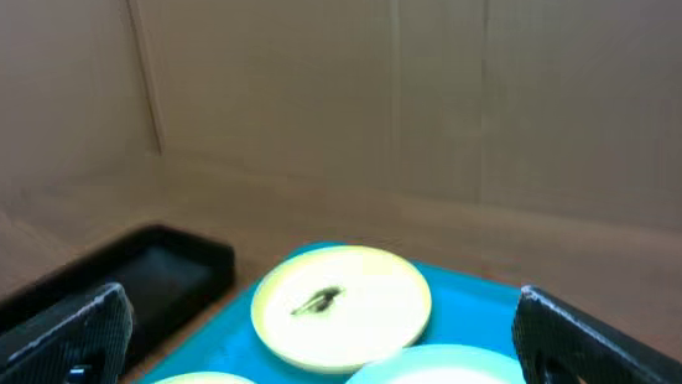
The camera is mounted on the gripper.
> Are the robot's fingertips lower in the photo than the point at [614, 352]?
No.
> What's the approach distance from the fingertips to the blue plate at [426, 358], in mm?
About 160 millimetres.
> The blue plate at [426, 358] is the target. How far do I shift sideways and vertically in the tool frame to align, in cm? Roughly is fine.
9 centimetres to the right, 21 centimetres down.
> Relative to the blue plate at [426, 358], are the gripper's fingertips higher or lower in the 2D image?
Higher.
